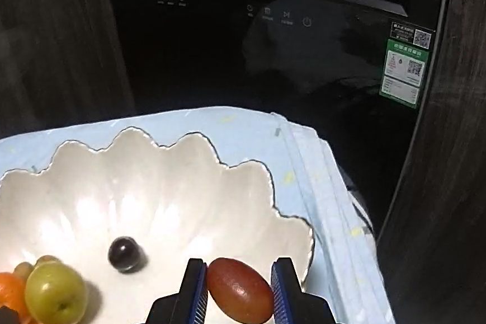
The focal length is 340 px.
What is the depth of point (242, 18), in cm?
40.9
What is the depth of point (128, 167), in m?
0.281
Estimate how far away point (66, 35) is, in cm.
58.7
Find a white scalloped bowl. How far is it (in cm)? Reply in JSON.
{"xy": [178, 159], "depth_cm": 26.8}
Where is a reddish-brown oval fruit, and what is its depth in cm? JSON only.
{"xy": [240, 291], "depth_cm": 10.9}
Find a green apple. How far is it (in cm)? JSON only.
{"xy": [55, 294], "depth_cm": 19.1}
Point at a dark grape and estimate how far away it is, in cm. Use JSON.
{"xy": [123, 254], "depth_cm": 23.7}
